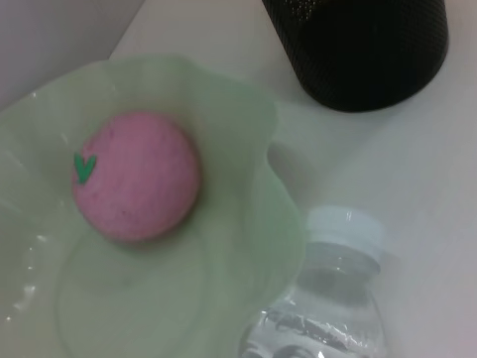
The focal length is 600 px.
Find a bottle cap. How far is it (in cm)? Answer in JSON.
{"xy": [334, 225], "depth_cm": 26.1}
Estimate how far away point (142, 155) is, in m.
0.279
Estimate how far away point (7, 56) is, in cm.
34.4
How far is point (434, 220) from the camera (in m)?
0.265
